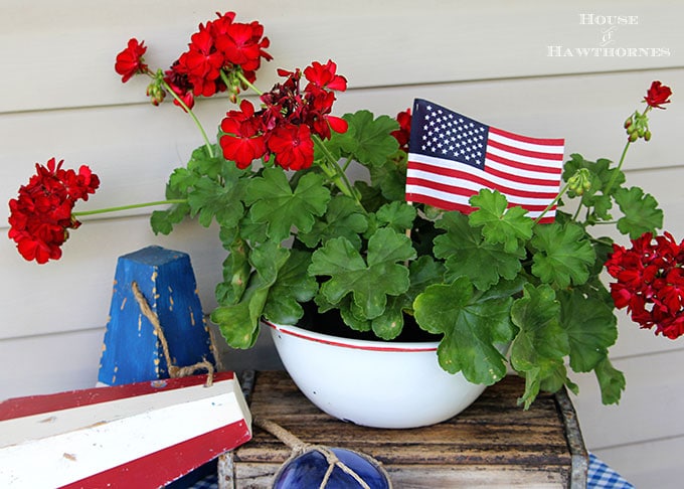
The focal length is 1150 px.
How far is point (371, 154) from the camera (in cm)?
110.8
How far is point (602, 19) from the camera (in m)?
1.23
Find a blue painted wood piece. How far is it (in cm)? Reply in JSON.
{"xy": [170, 310], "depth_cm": 113.0}
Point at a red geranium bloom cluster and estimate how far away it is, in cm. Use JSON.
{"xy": [203, 60], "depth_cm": 110.1}
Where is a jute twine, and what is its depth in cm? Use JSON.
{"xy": [165, 343], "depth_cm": 111.5}
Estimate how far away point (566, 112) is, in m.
1.26
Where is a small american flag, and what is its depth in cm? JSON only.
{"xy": [479, 163], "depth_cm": 108.6}
